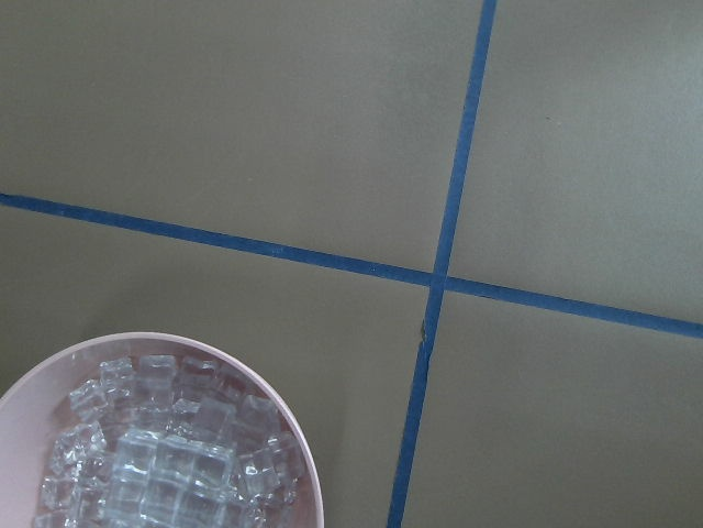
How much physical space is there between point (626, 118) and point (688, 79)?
0.055m

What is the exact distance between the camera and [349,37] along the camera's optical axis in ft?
1.284

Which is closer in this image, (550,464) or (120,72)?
(550,464)

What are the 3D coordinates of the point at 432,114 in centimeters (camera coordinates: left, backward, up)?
(-6.0, -38.2, 11.1)

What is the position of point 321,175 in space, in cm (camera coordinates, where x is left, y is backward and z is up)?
(2.4, -38.2, 6.5)

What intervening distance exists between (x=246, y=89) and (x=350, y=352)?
0.215m

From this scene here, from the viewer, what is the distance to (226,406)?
319mm

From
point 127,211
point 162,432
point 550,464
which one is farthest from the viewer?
point 127,211

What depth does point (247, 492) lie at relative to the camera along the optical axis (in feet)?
1.021

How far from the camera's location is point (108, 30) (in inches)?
15.83

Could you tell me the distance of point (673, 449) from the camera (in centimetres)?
35.1

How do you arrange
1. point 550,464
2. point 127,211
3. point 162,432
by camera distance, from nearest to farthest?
1. point 162,432
2. point 550,464
3. point 127,211

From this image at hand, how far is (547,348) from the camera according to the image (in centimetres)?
36.1

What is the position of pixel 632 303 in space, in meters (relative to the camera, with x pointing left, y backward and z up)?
(-0.199, -0.362, -0.029)

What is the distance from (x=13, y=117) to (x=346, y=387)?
33.4cm

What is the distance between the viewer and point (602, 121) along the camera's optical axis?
376 mm

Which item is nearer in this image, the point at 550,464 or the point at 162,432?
the point at 162,432

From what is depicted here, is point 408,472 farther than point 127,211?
No

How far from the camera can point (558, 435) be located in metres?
0.355

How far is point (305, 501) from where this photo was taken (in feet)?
1.011

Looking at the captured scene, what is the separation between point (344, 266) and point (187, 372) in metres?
0.130

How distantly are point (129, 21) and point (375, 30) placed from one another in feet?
0.641

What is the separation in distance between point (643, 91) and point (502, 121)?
0.349ft
